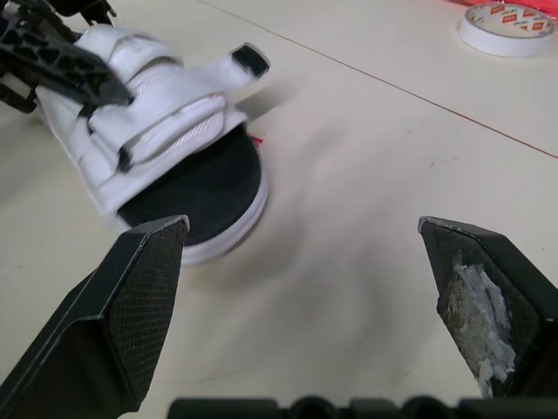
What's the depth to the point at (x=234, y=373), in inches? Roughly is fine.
6 inches
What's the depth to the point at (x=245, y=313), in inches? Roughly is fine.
7 inches
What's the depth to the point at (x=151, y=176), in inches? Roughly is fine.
7 inches
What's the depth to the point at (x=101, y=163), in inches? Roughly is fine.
7 inches
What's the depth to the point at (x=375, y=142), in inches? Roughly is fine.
10 inches
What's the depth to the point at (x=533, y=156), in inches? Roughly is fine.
10 inches
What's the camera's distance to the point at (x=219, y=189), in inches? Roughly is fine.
8 inches
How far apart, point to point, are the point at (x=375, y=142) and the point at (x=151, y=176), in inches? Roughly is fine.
6 inches
